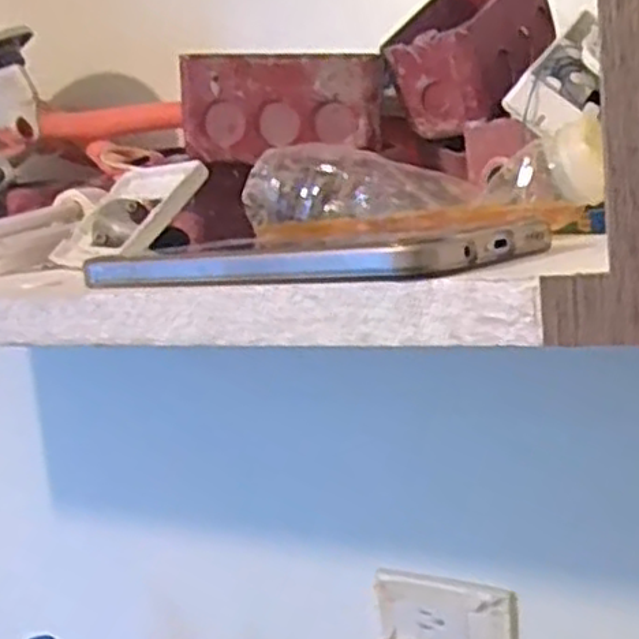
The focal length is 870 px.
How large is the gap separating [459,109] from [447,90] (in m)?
0.011

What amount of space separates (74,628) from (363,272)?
4.925ft

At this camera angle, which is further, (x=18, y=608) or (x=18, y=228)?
(x=18, y=608)

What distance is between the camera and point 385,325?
248mm

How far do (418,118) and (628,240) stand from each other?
252 millimetres

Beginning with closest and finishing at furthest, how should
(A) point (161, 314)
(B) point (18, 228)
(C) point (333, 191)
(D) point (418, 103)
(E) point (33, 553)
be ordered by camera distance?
(A) point (161, 314), (C) point (333, 191), (D) point (418, 103), (B) point (18, 228), (E) point (33, 553)

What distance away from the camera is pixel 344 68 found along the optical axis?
42.6 cm

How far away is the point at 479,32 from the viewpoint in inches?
16.14

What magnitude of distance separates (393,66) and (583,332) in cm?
25.0

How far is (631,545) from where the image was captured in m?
0.874

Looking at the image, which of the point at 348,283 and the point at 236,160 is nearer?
the point at 348,283

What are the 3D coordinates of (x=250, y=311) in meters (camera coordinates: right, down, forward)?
(-0.022, -0.002, 0.275)

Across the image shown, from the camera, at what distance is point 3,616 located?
5.186 feet

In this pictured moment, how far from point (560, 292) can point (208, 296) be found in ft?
0.383

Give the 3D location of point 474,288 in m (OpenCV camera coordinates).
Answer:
(0.042, -0.008, 0.234)

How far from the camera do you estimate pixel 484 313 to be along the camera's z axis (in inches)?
9.17

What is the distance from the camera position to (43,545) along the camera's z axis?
1.561 meters

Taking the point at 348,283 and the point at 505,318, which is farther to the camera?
the point at 348,283

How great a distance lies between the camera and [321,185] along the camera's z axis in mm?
387

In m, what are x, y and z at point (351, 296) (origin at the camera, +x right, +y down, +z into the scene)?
(0.009, -0.007, 0.253)

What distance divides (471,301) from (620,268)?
0.138 feet

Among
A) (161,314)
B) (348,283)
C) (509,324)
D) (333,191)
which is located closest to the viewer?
(509,324)

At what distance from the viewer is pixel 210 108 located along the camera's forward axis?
0.440 m
